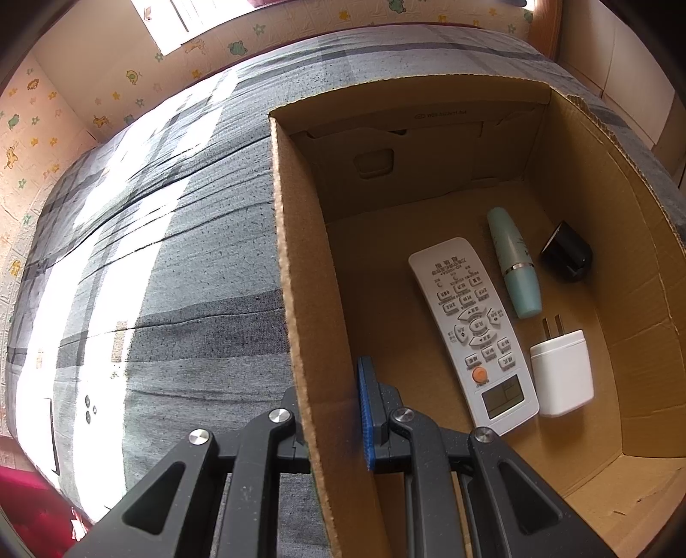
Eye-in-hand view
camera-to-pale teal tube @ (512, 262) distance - 6.0 in.
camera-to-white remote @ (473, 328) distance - 5.7 in.
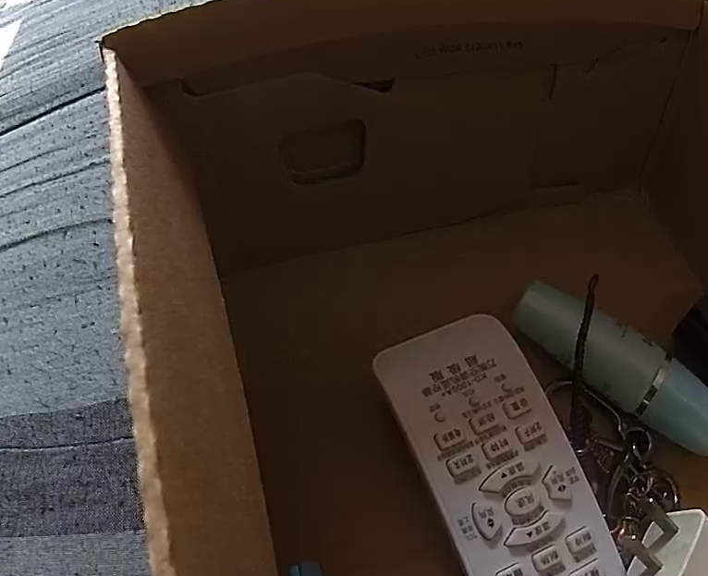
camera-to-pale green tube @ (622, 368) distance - 6.9 in.
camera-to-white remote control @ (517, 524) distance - 5.8 in.
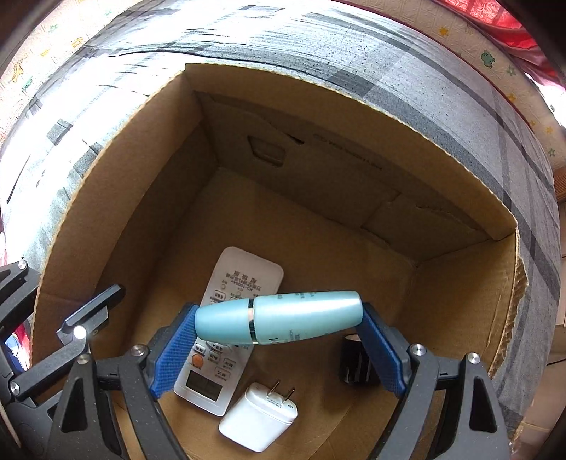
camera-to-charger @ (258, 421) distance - 4.6 in.
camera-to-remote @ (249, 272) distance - 5.7 in.
